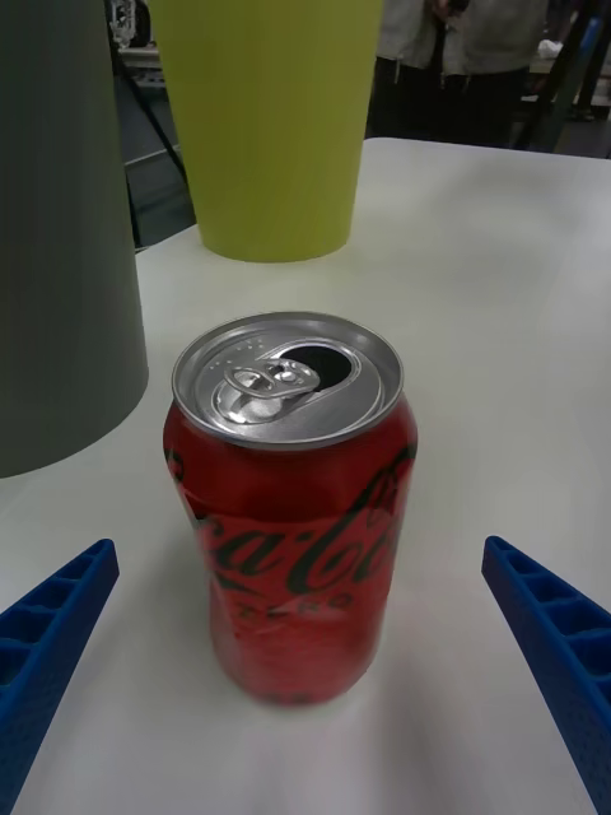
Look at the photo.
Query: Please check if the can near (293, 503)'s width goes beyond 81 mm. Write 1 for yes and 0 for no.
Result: 0
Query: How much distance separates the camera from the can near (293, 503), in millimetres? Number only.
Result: 106
